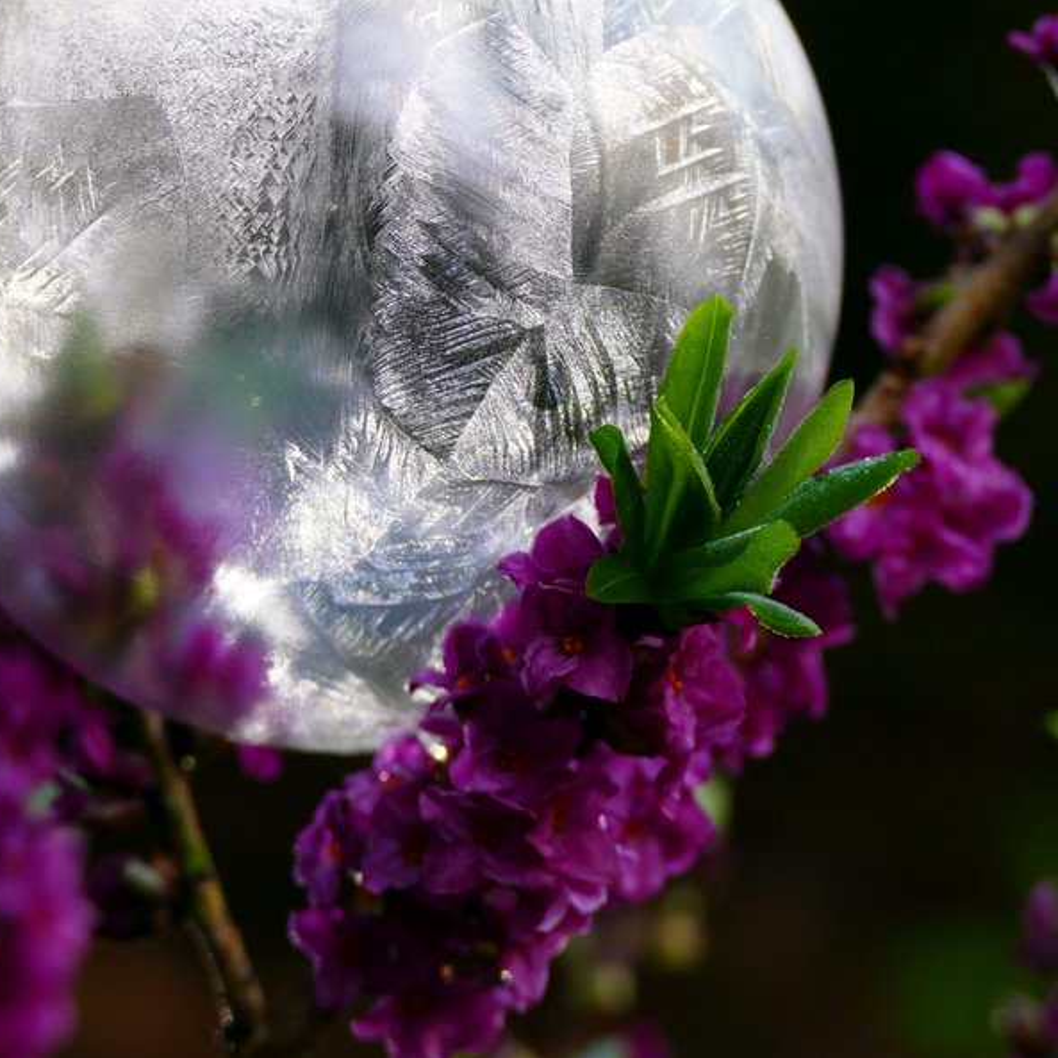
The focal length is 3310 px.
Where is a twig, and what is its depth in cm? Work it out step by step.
Location: (207, 894)
Edges: (152, 714), (245, 1041)
Apparent size = sqrt((245 - 152)**2 + (1041 - 714)**2) = 340 px
Real size ~ 2.9 cm
Depth = focal length * real size / apparent size = 3310 * 2.9 / 340 = 28.2 cm
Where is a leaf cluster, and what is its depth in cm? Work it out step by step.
Location: (725, 486)
Edges: (657, 611), (793, 354)
Apparent size = sqrt((793 - 657)**2 + (611 - 354)**2) = 291 px
Real size ~ 2.1 cm
Depth = focal length * real size / apparent size = 3310 * 2.1 / 291 = 23.9 cm
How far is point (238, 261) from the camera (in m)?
0.240
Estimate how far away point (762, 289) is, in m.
0.251
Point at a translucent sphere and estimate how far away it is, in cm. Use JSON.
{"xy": [323, 220], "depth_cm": 23.9}
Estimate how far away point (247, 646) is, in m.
0.256
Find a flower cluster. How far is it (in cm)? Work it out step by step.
Location: (532, 800)
Edges: (330, 1007), (801, 557)
Apparent size = sqrt((801 - 330)**2 + (1007 - 557)**2) = 651 px
Real size ~ 4.8 cm
Depth = focal length * real size / apparent size = 3310 * 4.8 / 651 = 24.4 cm
